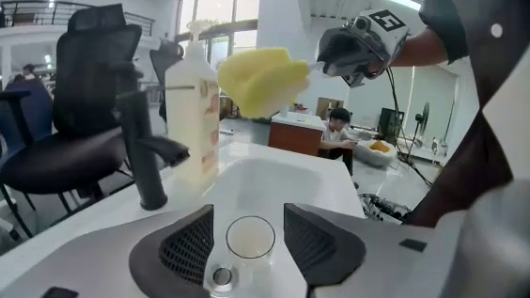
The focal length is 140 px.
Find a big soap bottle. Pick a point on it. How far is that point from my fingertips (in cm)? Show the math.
Where the fingertips would meet: pixel (259, 200), depth ≈ 11.0 cm
Big soap bottle: pixel (193, 86), depth ≈ 21.2 cm
Forward = object depth − fingertip depth = 21.2 − 11.0 = 10.2 cm
Right of the fingertips ≈ -9.8 cm
Down from the fingertips ≈ -13.2 cm
Total distance = √(forward² + right² + down²) = √(10.2² + (-9.8)² + (-13.2)²) = 19.3 cm
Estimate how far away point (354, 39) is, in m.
0.178
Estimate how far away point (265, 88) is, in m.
0.125
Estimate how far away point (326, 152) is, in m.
1.493
